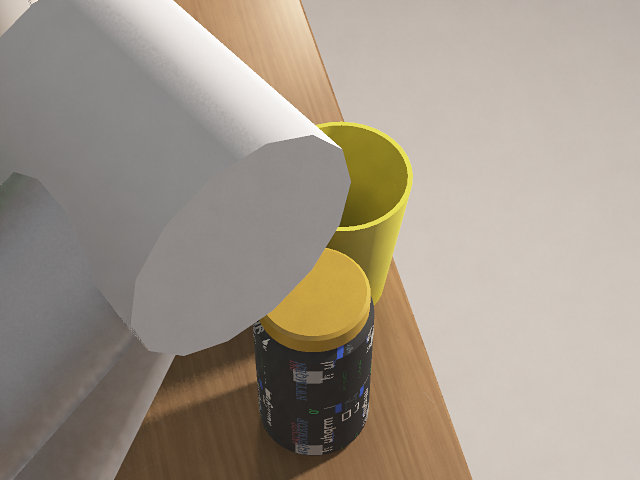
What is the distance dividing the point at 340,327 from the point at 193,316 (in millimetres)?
253

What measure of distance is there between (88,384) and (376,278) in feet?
1.273

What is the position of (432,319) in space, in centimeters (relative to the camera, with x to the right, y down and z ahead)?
(14.7, 10.4, 164.2)

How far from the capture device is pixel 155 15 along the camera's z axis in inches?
16.92

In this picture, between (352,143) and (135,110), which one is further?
(352,143)

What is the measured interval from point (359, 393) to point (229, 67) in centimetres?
35.0

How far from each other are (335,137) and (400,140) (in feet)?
3.437

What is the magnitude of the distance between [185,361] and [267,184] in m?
0.427

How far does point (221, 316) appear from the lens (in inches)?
17.20

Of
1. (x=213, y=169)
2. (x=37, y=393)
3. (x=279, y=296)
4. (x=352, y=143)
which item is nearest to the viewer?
(x=213, y=169)

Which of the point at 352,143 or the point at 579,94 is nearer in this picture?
the point at 352,143

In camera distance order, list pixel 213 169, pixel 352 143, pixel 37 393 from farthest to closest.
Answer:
pixel 352 143 > pixel 37 393 > pixel 213 169

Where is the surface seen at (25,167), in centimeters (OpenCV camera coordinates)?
(-9.8, -2.4, 41.8)

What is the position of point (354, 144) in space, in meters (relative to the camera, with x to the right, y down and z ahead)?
(0.022, -0.060, 0.796)

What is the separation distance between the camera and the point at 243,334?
82.5cm

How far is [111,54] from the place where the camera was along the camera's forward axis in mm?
411

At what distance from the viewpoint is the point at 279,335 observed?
2.210 feet

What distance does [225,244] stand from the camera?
0.409m

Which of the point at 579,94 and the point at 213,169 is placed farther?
the point at 579,94

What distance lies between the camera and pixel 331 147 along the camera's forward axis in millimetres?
415

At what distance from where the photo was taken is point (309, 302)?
0.680 m

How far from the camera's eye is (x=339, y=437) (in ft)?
2.475

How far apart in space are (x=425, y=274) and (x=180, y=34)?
1280 millimetres
